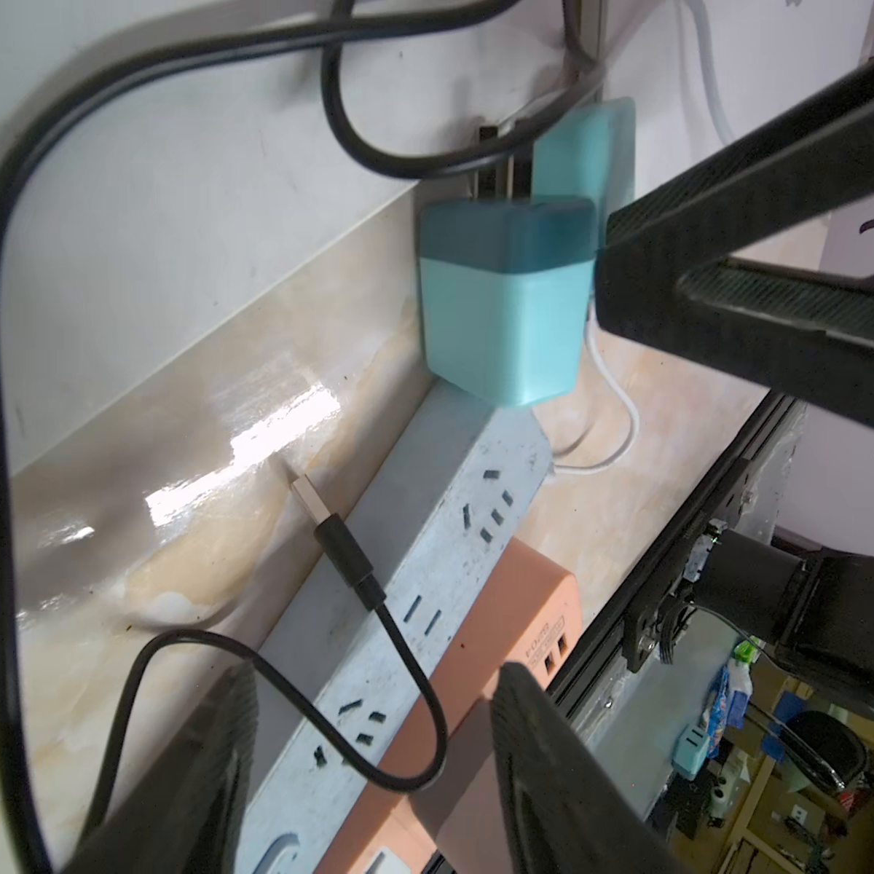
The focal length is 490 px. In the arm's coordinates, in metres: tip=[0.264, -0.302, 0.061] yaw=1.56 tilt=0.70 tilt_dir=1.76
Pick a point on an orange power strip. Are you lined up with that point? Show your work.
Orange power strip: at (518, 597)
Going straight down, the gripper lands at: (252, 573)
Offset right in the image ~ 0.098 m
Offset up in the image ~ -0.045 m
Image right, in the arm's axes = (cos(yaw), sin(yaw)) = (cos(1.56), sin(1.56)) = (0.011, 1.000)
Image up, in the arm's axes = (-sin(yaw), cos(yaw)) = (-1.000, 0.011)
Move = offset right * image right + offset up * image up = 0.098 * (0.011, 1.000) + (-0.045) * (-1.000, 0.011) = (0.046, 0.098) m
New position = tip + move = (0.264, -0.302) + (0.046, 0.098) = (0.310, -0.204) m
Distance to move = sqrt(0.046**2 + 0.098**2) = 0.108 m
Lined up (within 0.02 m)? 0.108 >= 0.02, so no
